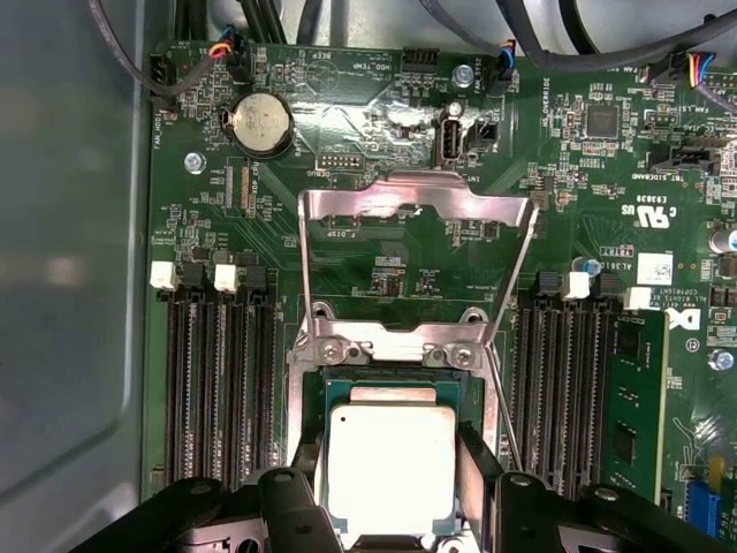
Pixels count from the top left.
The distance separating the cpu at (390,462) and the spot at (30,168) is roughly 5.1 inches.
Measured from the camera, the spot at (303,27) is 6.9 inches away.
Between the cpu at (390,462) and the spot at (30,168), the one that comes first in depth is the spot at (30,168).
